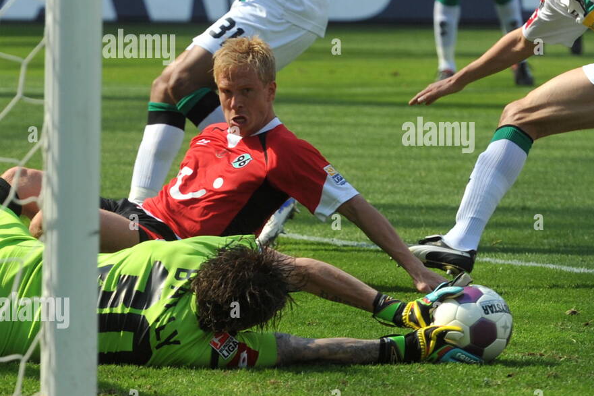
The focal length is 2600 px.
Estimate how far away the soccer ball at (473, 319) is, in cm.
859.4
